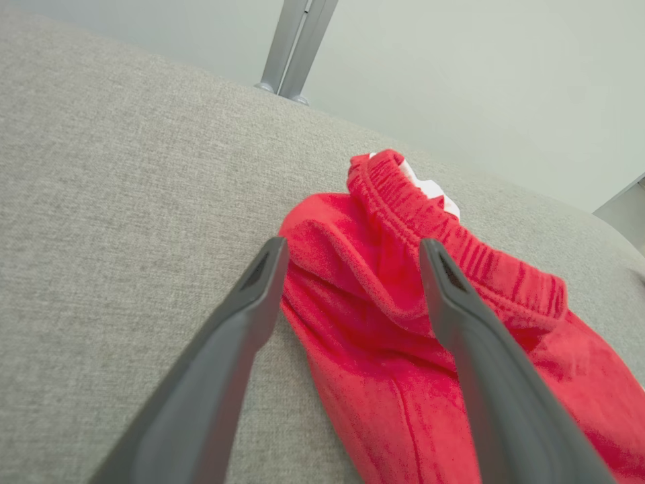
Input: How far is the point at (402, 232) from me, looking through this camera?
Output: About 128 mm.
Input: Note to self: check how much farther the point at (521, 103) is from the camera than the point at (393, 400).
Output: About 520 mm.
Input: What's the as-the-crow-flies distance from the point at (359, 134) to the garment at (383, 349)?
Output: About 229 mm.
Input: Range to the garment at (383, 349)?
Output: About 133 mm.
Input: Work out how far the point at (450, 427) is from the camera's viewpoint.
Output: About 120 mm.
